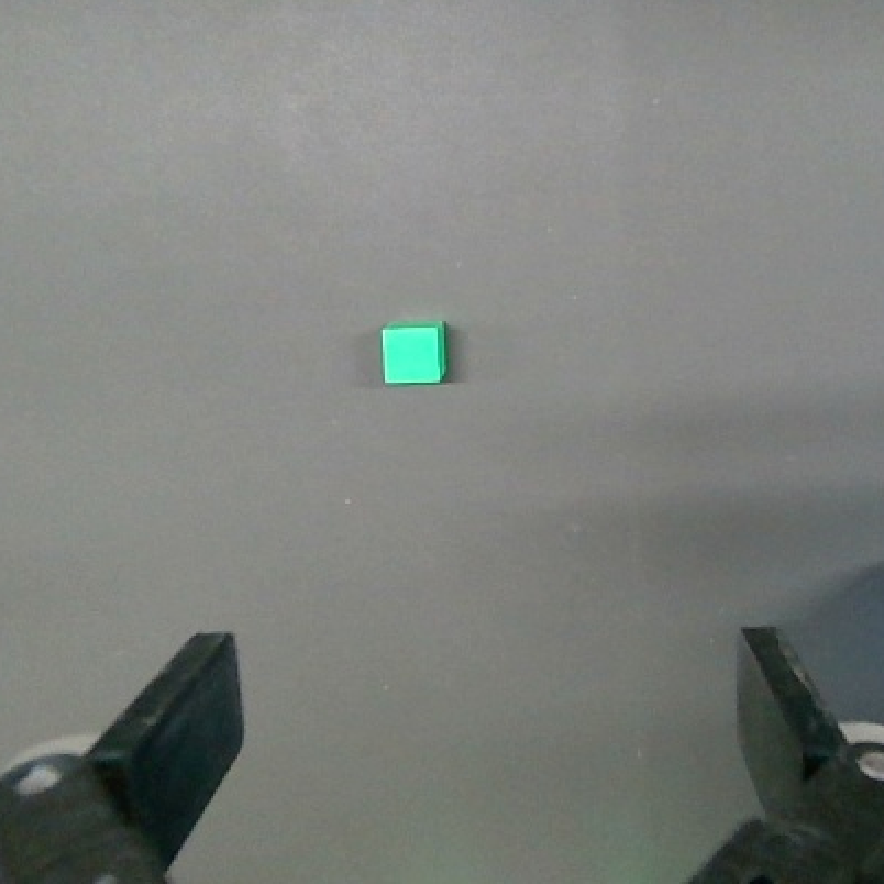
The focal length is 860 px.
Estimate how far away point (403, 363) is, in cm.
54.4
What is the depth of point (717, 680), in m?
0.62
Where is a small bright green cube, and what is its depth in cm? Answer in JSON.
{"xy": [414, 346], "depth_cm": 54.1}
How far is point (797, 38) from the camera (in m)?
0.54
